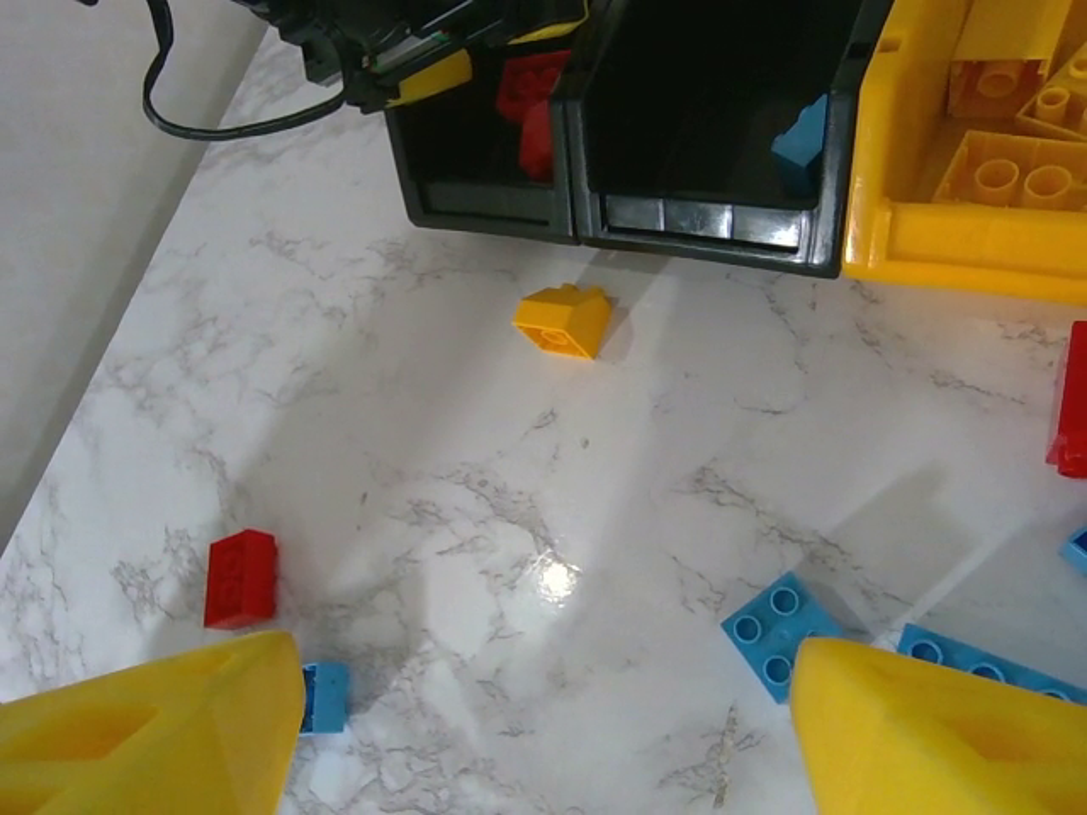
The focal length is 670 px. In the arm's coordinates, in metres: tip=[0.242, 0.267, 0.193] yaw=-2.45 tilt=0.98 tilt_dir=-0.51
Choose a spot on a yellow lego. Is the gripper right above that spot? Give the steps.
Yellow lego: pixel (564, 320)
Going straight down, the gripper lands at: (793, 712)
Error right in the image ≈ -0.067 m
Error up in the image ≈ 0.163 m
Image right, in the arm's axes = (cos(yaw), sin(yaw)) = (cos(-2.45), sin(-2.45)) = (-0.770, -0.638)
Image up, in the arm's axes = (-sin(yaw), cos(yaw)) = (0.638, -0.770)
Move = error right · image right + error up · image up = -0.067 · (-0.770, -0.638) + 0.163 · (0.638, -0.770) = (0.156, -0.083) m
Target = tip + move = (0.242, 0.267) + (0.156, -0.083) = (0.398, 0.184) m
Distance to move = √(0.156² + (-0.083)²) = 0.177 m
Lined up (within 0.02 m)? 0.177 ≥ 0.02, so no
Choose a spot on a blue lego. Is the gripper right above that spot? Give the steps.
Blue lego: pixel (802, 131)
Going straight down, the gripper lands at: (793, 712)
Error right in the image ≈ 0.046 m
Error up in the image ≈ 0.219 m
Image right, in the arm's axes = (cos(yaw), sin(yaw)) = (cos(-2.45), sin(-2.45)) = (-0.770, -0.638)
Image up, in the arm's axes = (-sin(yaw), cos(yaw)) = (0.638, -0.770)
Move = error right · image right + error up · image up = 0.046 · (-0.770, -0.638) + 0.219 · (0.638, -0.770) = (0.104, -0.198) m
Target = tip + move = (0.242, 0.267) + (0.104, -0.198) = (0.346, 0.069) m
Distance to move = √(0.104² + (-0.198)²) = 0.224 m
Lined up (within 0.02 m)? 0.224 ≥ 0.02, so no
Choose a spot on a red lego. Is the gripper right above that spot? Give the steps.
Red lego: pixel (240, 579)
Going straight down, the gripper lands at: (793, 712)
Error right in the image ≈ -0.274 m
Error up in the image ≈ 0.069 m
Image right, in the arm's axes = (cos(yaw), sin(yaw)) = (cos(-2.45), sin(-2.45)) = (-0.770, -0.638)
Image up, in the arm's axes = (-sin(yaw), cos(yaw)) = (0.638, -0.770)
Move = error right · image right + error up · image up = -0.274 · (-0.770, -0.638) + 0.069 · (0.638, -0.770) = (0.255, 0.122) m
Target = tip + move = (0.242, 0.267) + (0.255, 0.122) = (0.497, 0.389) m
Distance to move = √(0.255² + 0.122²) = 0.283 m
Lined up (within 0.02 m)? 0.283 ≥ 0.02, so no
